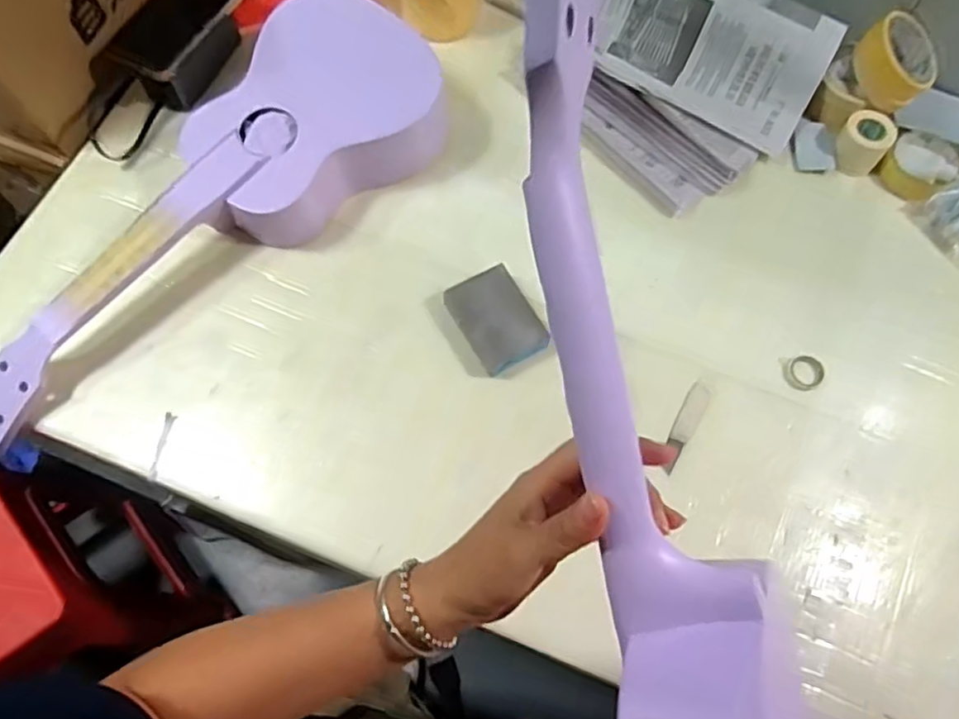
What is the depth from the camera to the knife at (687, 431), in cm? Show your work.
Edges: (707, 384), (663, 471)
Physical span parallel to the image plane ~ 9.8 cm
Apparent span = sqrt((707 - 663)**2 + (471 - 384)**2) = 97 px
Focal length ~ 630 px
Depth = focal length * physical span / apparent span = 630 * 9.8 / 97 = 63.6 cm
